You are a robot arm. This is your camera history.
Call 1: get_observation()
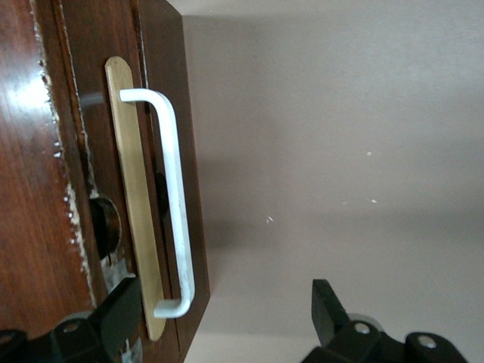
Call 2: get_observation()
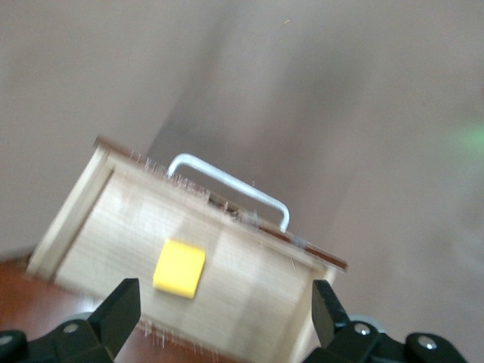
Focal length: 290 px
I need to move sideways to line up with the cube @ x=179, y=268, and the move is 2.6 inches left.
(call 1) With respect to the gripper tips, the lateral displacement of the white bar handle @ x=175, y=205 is 1.4 inches left.
